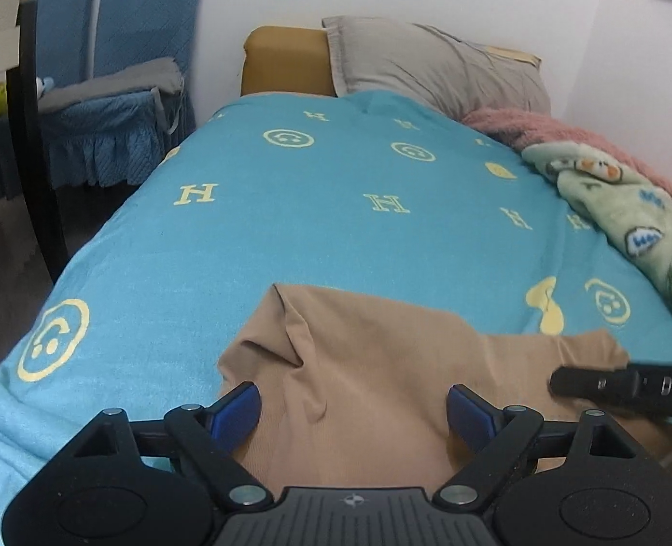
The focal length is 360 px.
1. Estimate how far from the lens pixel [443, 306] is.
27.5 cm
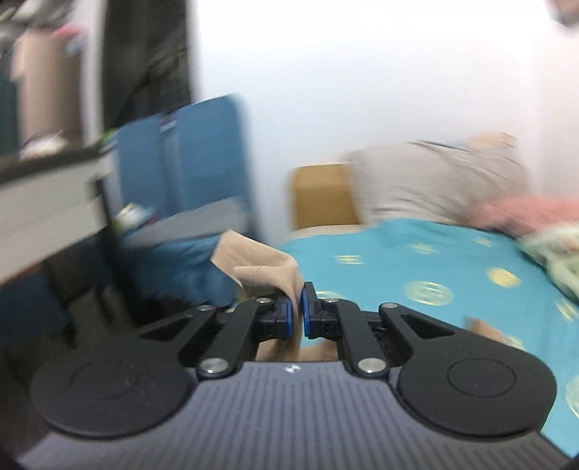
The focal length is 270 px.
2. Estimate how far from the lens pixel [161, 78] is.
136.4 cm
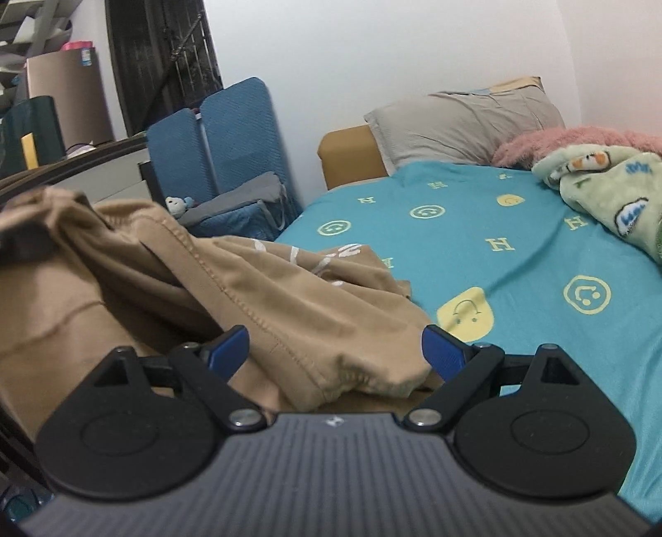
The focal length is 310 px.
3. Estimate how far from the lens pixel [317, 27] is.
100.6 cm
